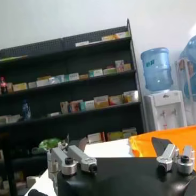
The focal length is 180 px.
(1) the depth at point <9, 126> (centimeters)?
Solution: 201.9 centimeters
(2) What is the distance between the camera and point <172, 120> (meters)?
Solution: 1.547 meters
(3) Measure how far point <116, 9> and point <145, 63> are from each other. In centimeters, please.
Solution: 73.1 centimeters
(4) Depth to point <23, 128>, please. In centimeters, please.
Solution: 201.9 centimeters
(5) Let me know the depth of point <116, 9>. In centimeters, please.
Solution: 188.8 centimeters
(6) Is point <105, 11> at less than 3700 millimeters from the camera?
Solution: Yes
